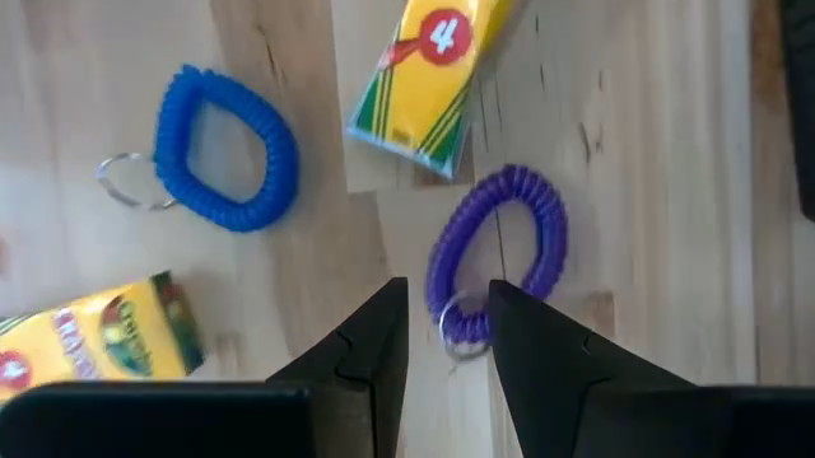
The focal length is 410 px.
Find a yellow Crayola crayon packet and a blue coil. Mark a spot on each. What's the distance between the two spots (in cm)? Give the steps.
Yellow Crayola crayon packet: at (120, 336), depth ≈ 14.1 cm
Blue coil: at (199, 87), depth ≈ 13.9 cm
Offset in the image plane ≈ 9.0 cm
Depth offset = 14.1 − 13.9 = 0.2 cm
Total distance = √(offset in the image plane² + depth offset²) = √(9.0² + 0.2²) = 9.0 cm
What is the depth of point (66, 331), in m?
0.142
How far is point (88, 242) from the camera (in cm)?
15.8
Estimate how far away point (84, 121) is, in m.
0.154
